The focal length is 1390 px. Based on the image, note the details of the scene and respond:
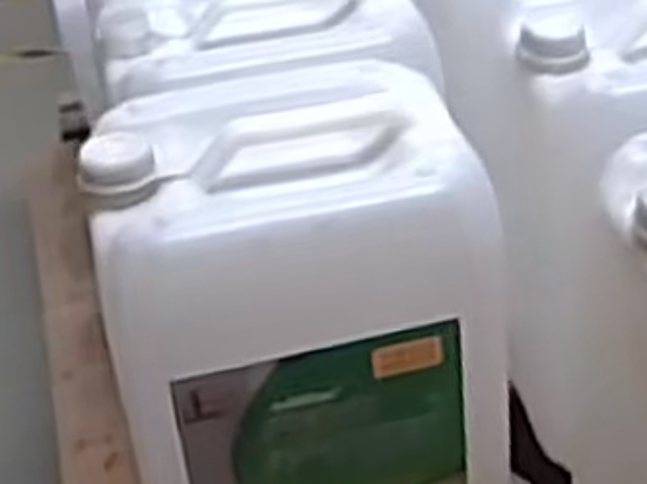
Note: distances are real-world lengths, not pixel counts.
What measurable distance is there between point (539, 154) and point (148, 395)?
14.06 inches

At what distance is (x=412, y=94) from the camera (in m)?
1.01

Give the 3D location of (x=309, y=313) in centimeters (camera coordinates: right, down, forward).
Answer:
(-0.9, 4.8, 94.3)

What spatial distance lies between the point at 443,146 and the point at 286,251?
13.5 cm

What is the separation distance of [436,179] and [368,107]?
0.08 metres

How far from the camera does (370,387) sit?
0.97m

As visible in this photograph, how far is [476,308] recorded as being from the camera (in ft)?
3.22

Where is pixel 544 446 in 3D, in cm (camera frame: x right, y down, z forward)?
(19.6, 18.1, 122.4)

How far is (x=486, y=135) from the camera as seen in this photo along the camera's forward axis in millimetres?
1282

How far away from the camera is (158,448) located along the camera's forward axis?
96.5cm

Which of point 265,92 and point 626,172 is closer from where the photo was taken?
point 626,172

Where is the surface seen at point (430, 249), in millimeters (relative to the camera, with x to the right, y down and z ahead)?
(73, 5, 945)

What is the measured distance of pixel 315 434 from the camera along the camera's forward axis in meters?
0.97

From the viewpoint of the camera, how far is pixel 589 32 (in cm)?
108.4

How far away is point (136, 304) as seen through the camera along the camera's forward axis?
911 millimetres

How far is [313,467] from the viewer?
3.216 feet

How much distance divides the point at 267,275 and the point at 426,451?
18.5 cm

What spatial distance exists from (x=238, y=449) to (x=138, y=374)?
0.10 m

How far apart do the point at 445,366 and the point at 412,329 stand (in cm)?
4.0
